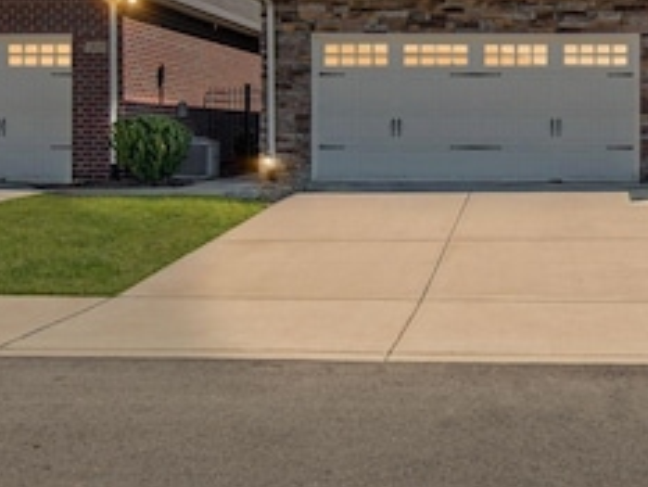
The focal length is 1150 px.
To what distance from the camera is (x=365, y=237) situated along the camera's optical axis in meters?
14.4

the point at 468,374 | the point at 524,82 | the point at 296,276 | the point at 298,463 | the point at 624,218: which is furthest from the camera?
the point at 524,82

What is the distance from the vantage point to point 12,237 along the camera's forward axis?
14.4m

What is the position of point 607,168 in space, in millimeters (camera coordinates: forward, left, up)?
(19261, -4824, 1262)

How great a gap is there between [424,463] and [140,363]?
3.17 metres

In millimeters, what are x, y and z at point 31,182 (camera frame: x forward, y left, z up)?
(20775, 4886, 1092)

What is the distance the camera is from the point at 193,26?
23819 mm

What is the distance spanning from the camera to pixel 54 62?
811 inches

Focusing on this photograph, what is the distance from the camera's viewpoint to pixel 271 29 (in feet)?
65.8

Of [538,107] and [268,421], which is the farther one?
[538,107]

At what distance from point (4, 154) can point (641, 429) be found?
16499 mm

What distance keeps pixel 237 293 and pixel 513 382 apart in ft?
14.1

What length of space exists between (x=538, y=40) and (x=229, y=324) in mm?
11221

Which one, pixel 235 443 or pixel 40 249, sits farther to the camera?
pixel 40 249

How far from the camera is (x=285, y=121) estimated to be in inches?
794

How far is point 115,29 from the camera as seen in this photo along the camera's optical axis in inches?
799

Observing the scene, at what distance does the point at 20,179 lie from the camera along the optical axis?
20.9 meters

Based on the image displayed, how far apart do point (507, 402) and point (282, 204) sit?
11.0 meters

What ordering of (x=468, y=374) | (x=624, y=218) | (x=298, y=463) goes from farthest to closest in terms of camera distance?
(x=624, y=218)
(x=468, y=374)
(x=298, y=463)

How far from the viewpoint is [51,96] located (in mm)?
20585

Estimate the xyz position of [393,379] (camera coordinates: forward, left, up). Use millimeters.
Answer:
(7626, -463, -877)

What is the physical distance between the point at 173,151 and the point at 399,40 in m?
4.24

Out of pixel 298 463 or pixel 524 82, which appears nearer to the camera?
pixel 298 463
